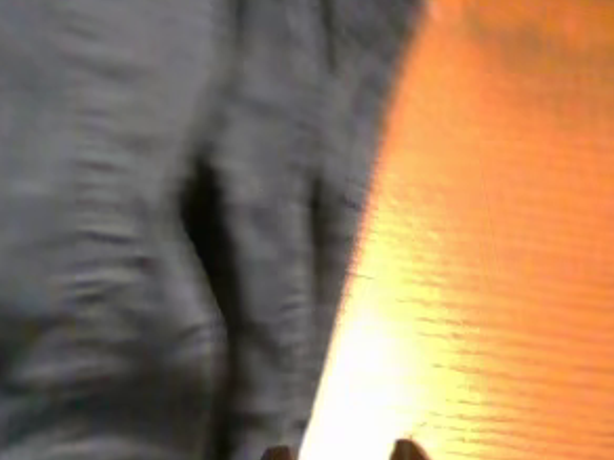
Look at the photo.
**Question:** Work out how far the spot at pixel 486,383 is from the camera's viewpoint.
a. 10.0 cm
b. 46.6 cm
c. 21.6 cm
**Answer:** c

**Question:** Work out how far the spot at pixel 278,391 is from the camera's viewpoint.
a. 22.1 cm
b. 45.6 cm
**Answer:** a

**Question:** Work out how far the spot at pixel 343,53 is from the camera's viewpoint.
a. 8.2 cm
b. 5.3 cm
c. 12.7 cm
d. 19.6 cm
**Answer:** d

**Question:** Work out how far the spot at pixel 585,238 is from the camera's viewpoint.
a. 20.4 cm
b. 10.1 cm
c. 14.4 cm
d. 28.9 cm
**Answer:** a

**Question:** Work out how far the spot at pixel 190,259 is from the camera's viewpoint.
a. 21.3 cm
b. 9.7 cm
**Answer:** a

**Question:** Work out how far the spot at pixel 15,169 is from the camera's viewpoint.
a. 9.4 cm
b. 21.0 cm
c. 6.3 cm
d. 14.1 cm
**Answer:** b

